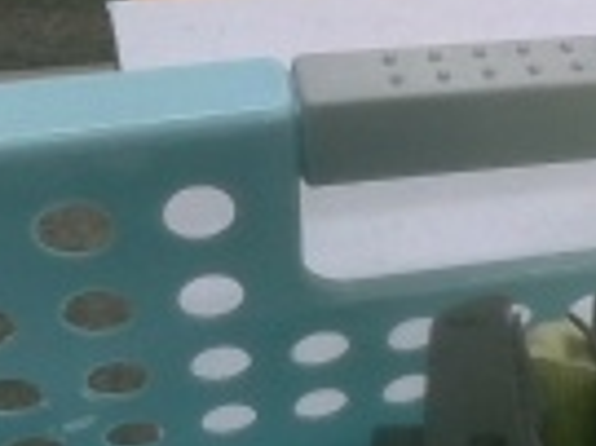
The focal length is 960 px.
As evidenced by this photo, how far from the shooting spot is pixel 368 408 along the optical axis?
0.16 metres

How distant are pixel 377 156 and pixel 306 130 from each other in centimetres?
1.1

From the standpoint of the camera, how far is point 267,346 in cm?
14.8

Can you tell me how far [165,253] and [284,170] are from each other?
0.065 ft

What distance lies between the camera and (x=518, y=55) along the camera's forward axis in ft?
0.41

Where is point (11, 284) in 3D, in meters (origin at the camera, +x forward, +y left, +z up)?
(0.129, 0.036, -0.008)

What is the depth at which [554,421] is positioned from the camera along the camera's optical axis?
9.1 cm

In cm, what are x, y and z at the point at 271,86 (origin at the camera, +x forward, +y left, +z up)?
(12.2, 0.3, 1.7)

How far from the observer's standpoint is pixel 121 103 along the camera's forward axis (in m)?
0.12

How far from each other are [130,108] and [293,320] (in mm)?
42

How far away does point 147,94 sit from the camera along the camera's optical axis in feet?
0.39

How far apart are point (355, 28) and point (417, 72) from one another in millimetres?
135

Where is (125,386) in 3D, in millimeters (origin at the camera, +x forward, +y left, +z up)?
(148, 25, -25)

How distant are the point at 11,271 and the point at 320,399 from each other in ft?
0.18

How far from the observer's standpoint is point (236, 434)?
0.16m

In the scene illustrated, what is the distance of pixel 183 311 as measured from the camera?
0.14m

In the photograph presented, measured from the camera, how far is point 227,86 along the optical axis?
12.1 cm
